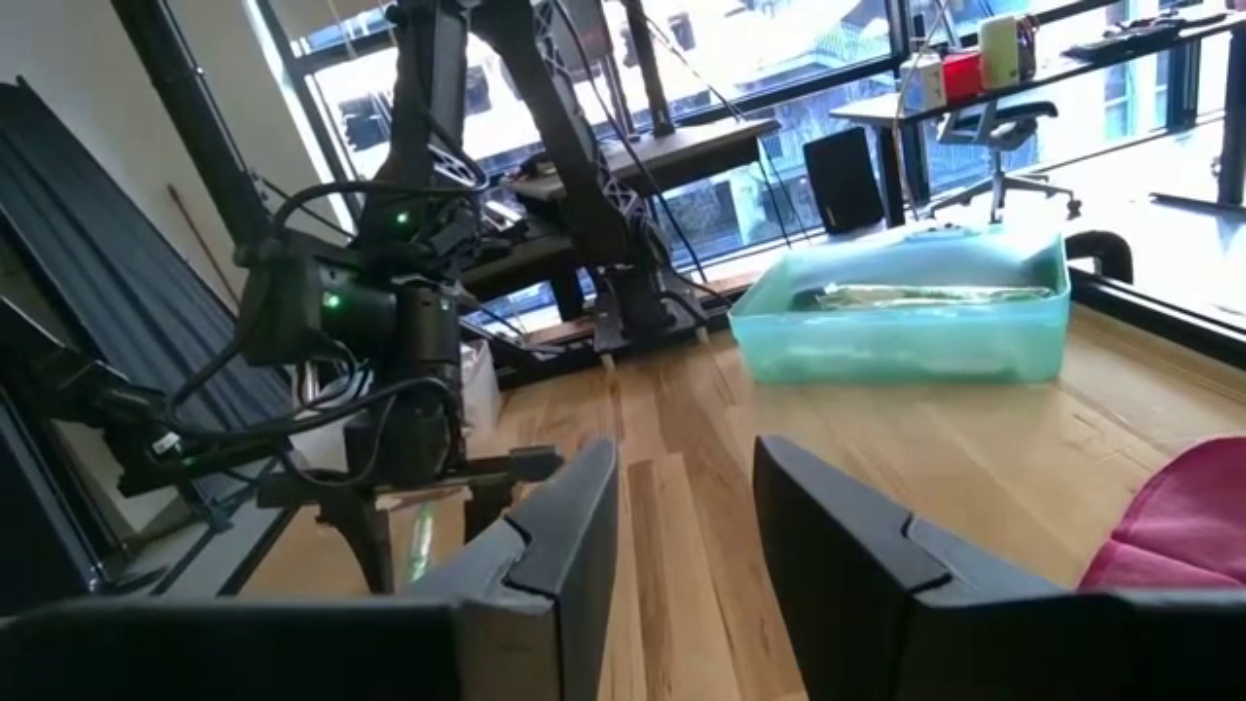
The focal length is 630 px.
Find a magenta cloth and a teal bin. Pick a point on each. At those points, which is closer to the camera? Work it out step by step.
Magenta cloth: at (1174, 546), depth ≈ 29.7 cm
Teal bin: at (958, 341), depth ≈ 46.2 cm
Depths: 29.7 < 46.2
Closer: magenta cloth
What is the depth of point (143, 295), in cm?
252.5
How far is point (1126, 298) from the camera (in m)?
0.496
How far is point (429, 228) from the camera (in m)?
0.398
